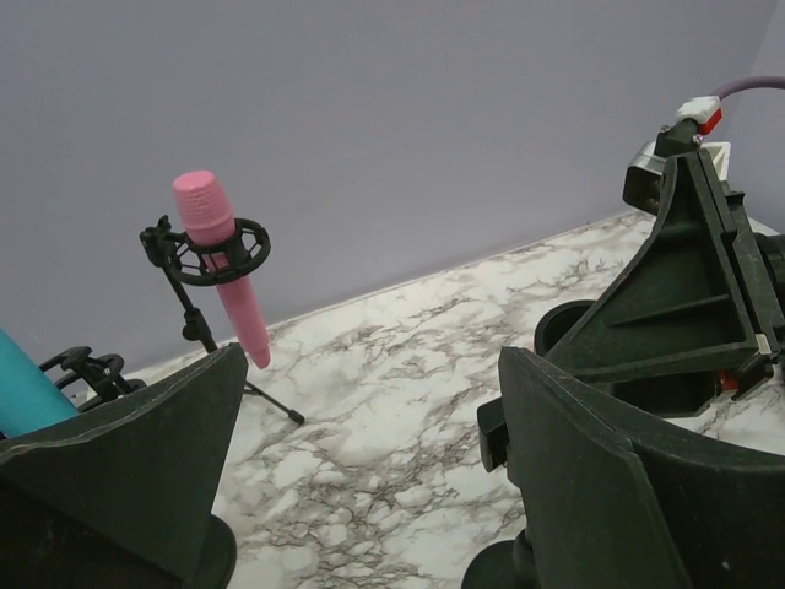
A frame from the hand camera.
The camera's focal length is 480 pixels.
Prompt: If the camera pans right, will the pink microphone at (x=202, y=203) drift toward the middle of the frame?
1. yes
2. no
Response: 2.

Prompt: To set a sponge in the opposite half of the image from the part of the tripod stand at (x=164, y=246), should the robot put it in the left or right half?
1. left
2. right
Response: 2.

